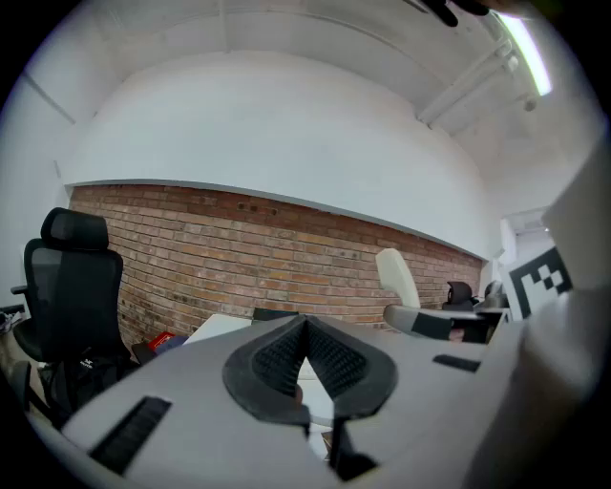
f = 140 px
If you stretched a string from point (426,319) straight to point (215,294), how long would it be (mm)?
897 mm.

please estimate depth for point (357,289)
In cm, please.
88.5 cm.

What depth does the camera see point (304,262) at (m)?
0.830 m.

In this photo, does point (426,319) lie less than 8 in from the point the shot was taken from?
Yes.

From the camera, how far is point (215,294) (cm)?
71.2 cm.

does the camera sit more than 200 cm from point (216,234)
No.

